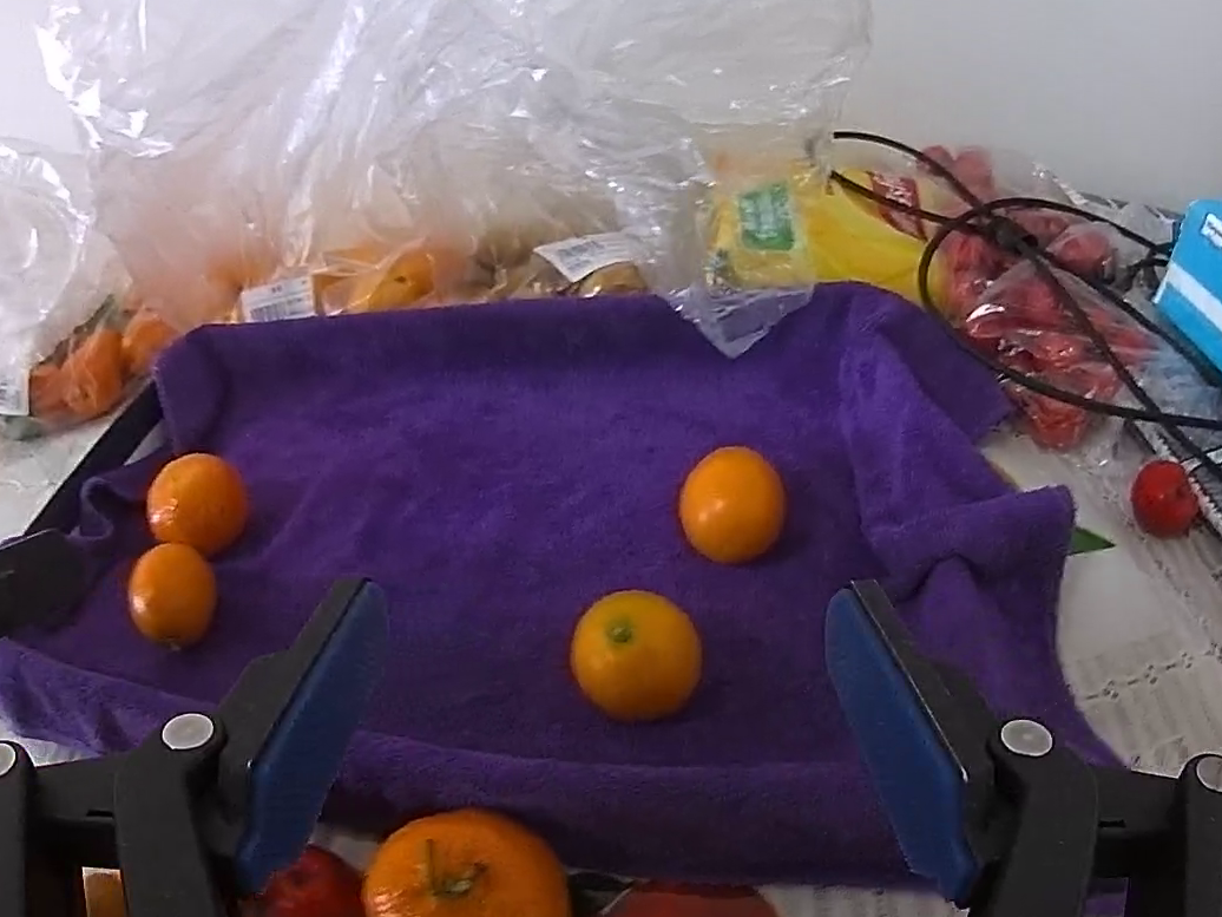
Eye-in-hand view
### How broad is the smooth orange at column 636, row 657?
3.2 centimeters

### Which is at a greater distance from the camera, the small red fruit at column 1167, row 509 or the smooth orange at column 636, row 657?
the small red fruit

